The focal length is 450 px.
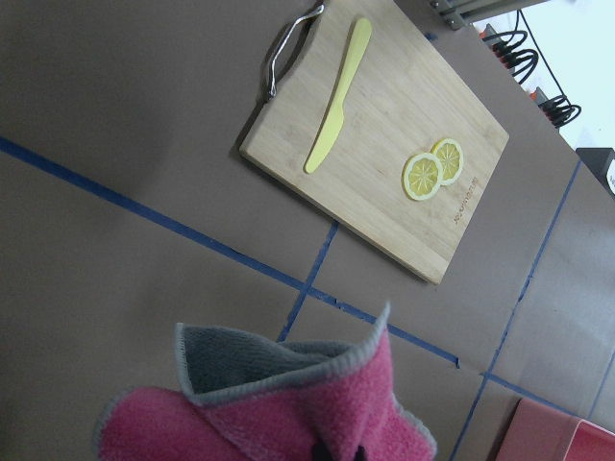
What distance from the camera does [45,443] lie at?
38.6 centimetres

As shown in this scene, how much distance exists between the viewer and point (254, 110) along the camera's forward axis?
44.2cm

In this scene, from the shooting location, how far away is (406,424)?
6.66 inches

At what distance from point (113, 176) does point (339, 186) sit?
0.747 feet

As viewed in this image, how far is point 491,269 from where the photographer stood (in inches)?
26.65

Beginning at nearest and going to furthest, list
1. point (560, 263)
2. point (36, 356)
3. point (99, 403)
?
point (36, 356) → point (99, 403) → point (560, 263)

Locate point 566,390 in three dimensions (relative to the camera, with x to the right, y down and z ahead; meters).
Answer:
(0.498, 0.303, 0.858)

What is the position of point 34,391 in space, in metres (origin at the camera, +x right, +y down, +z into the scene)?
(-0.231, 0.134, 0.376)

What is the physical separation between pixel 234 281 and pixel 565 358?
70.1 centimetres

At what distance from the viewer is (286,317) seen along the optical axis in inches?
19.55

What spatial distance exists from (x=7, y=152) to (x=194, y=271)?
0.18 m

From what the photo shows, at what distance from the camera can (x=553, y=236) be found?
75.3 cm

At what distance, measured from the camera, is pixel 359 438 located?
0.473 ft

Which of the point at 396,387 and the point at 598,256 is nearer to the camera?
the point at 396,387

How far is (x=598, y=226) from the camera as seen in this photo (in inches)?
32.58

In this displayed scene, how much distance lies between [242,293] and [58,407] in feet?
0.62

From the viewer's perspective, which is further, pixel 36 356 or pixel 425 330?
pixel 425 330

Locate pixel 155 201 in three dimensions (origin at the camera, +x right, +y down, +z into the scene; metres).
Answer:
(-0.138, -0.029, 0.405)

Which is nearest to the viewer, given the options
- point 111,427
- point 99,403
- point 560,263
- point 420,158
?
point 111,427

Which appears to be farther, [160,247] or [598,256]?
[598,256]

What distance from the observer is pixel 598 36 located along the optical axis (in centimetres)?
86.4

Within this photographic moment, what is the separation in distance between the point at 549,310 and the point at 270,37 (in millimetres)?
658

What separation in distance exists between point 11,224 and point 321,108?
0.978ft
